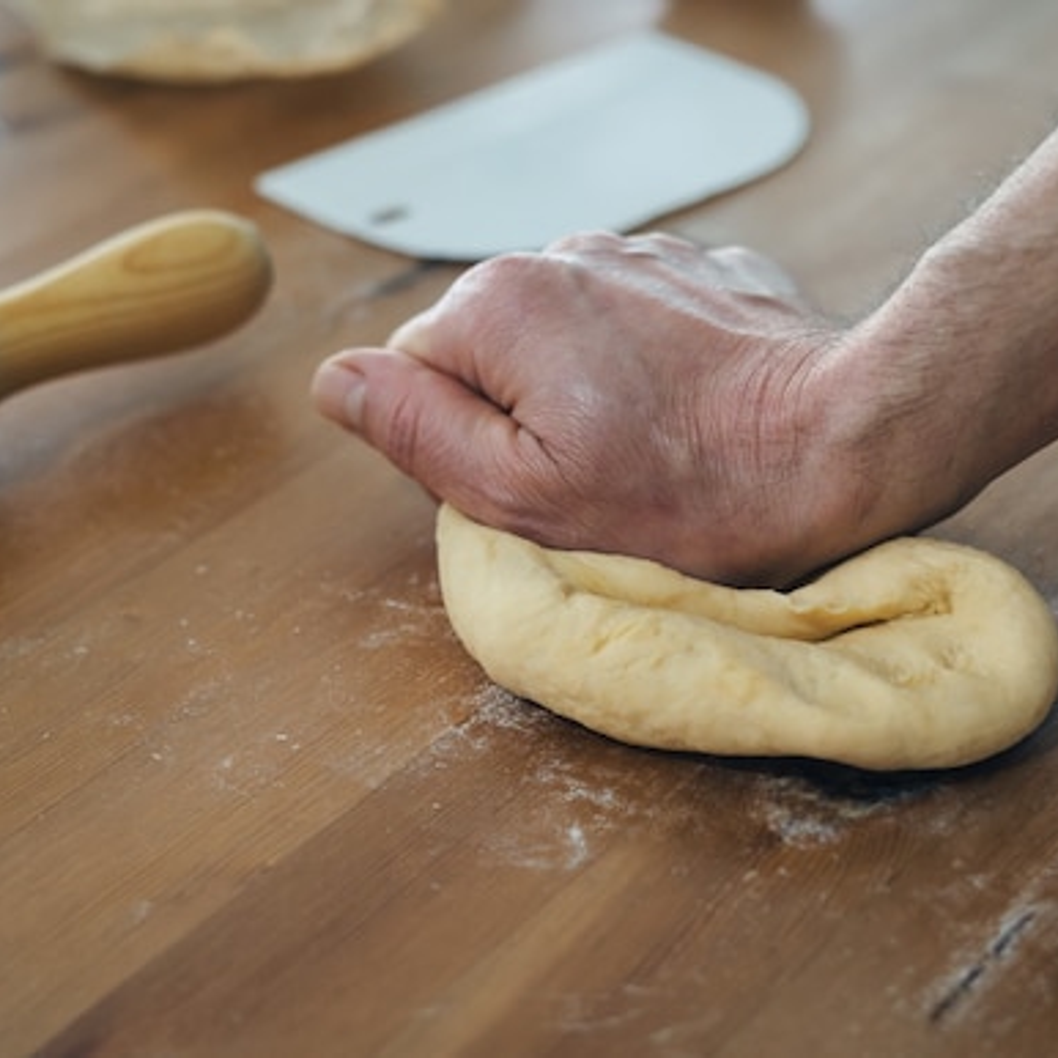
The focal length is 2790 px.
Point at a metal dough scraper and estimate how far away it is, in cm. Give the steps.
Location: (552, 154)
Opposite edges: (261, 193), (798, 100)
Size in pixels = sqrt((798 - 261)^2 + (193 - 100)^2) = 545 px
Physical size ≈ 19.3 cm
Distance from the camera = focal length * physical size / size in pixels = 2790 * 19.3 / 545 = 98.8 cm
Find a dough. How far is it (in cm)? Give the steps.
Location: (766, 650)
Opposite edges: (448, 612), (1056, 678)
Size in pixels = sqrt((1056 - 448)^2 + (678 - 612)^2) = 612 px
Physical size ≈ 15.2 cm
Distance from the camera = focal length * physical size / size in pixels = 2790 * 15.2 / 612 = 69.3 cm
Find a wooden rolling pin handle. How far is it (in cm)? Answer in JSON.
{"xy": [111, 305], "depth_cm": 82.1}
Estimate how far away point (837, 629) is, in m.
0.72
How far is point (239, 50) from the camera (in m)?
1.05
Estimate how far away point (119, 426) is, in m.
0.85
